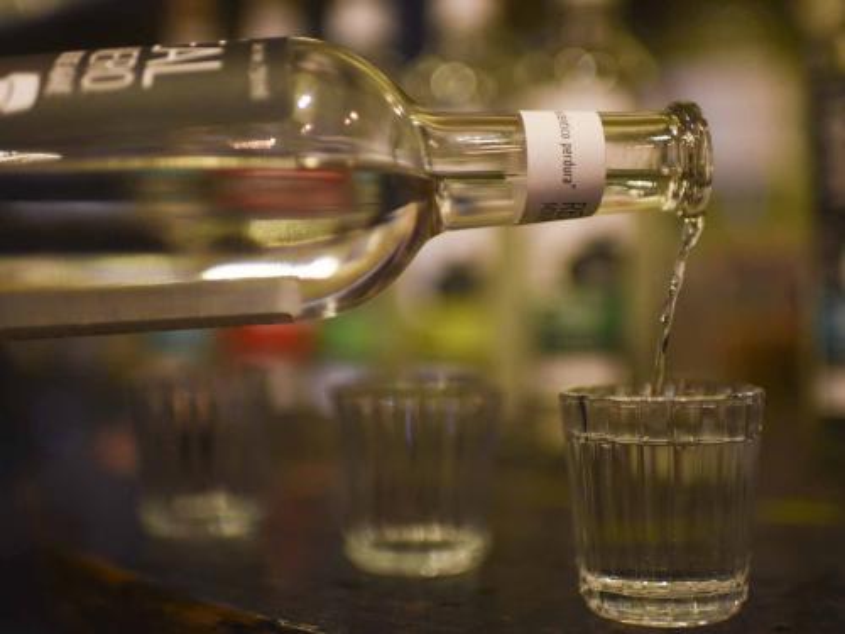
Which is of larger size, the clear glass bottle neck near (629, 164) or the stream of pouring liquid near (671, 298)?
clear glass bottle neck
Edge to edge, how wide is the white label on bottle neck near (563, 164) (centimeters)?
2.0
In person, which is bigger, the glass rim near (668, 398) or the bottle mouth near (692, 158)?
glass rim
